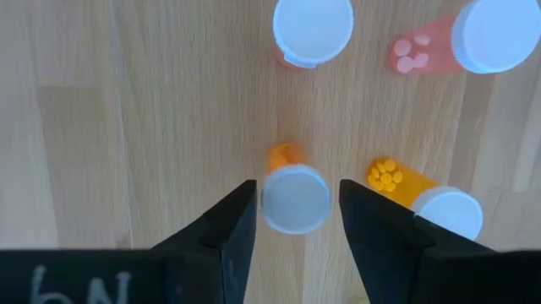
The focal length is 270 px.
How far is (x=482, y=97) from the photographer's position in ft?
0.66

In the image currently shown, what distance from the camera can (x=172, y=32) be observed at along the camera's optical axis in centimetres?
14.6

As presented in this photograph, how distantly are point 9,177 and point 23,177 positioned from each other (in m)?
0.01

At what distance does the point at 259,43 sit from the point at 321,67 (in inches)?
1.45

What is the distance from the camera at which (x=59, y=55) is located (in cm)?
18.9

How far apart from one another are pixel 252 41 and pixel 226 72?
0.071ft

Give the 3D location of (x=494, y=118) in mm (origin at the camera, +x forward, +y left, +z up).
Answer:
(204, -171, 24)

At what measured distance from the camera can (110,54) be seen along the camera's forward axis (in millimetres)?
190

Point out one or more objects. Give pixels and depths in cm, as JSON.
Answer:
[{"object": "orange bottle", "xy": [283, 155], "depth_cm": 14.8}]

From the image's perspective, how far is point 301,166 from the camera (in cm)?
10.2

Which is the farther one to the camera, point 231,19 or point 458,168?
point 458,168

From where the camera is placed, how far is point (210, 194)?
16.6 cm

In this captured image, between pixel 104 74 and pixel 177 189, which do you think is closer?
pixel 177 189

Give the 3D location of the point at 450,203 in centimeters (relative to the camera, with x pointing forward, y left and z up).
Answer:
(10.2, -6.9, -2.0)

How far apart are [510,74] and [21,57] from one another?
353 mm

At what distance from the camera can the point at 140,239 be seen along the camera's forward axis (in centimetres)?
17.2

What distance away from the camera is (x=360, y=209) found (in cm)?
8.6

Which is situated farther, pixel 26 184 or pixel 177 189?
pixel 26 184
